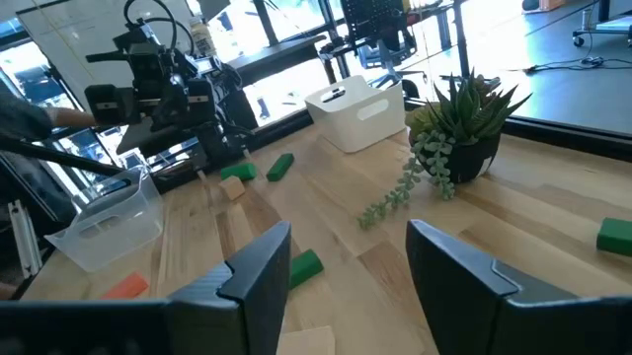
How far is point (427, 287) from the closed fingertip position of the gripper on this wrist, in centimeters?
3.0

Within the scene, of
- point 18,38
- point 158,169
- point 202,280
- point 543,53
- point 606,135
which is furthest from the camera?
point 543,53

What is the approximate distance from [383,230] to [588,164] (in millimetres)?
232

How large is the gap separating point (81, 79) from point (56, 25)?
0.397m

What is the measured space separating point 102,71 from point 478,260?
10.454ft

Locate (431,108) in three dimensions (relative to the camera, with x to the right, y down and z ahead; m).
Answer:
(0.130, -0.082, 0.381)

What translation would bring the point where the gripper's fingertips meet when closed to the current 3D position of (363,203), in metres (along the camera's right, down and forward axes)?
(0.044, 0.016, 0.309)

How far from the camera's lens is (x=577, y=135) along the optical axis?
1.190 ft

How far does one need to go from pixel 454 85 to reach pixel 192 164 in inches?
23.18

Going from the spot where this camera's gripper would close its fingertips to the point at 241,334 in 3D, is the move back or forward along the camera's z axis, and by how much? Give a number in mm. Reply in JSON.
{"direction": "back", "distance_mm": 49}

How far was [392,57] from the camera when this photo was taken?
128.97 inches

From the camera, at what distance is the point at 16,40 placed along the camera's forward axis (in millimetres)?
2606

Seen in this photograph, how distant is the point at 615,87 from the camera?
87.52 inches

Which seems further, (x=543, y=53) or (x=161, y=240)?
(x=543, y=53)

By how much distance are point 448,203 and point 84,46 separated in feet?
10.128

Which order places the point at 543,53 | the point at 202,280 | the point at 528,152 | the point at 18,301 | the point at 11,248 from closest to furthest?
1. the point at 202,280
2. the point at 528,152
3. the point at 18,301
4. the point at 11,248
5. the point at 543,53

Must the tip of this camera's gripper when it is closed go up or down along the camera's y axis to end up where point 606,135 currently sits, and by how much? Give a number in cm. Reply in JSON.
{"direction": "up", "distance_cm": 6.4}

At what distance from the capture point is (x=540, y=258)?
264 millimetres

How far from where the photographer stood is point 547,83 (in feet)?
8.624

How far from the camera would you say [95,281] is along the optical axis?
46.1 centimetres

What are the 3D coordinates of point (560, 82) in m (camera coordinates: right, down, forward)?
(1.926, -0.770, 2.564)

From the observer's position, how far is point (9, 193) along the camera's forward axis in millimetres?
593

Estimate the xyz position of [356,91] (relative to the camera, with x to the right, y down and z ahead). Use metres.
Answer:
(0.076, -0.189, 0.700)

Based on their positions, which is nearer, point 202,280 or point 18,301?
point 202,280

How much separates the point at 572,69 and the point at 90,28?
3923 millimetres

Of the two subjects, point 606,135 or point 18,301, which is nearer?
point 606,135

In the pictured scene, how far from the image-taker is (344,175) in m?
0.502
